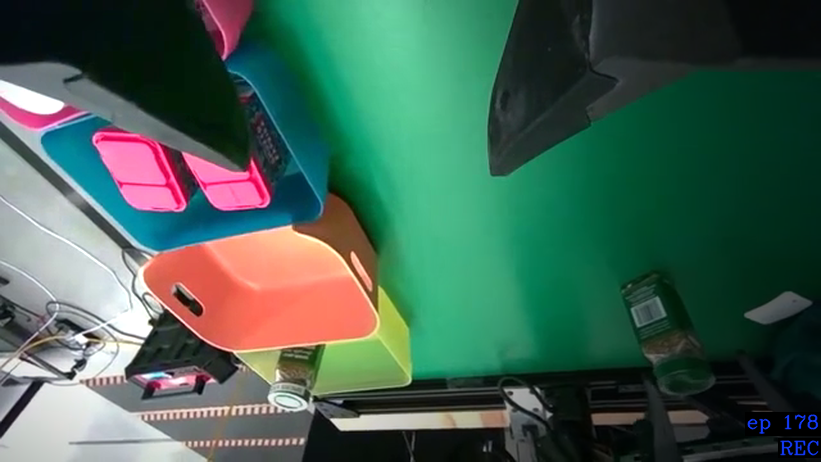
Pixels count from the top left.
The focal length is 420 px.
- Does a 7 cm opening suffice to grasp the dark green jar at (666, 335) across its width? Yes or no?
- Yes.
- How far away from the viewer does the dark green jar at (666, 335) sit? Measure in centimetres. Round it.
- 38 cm.
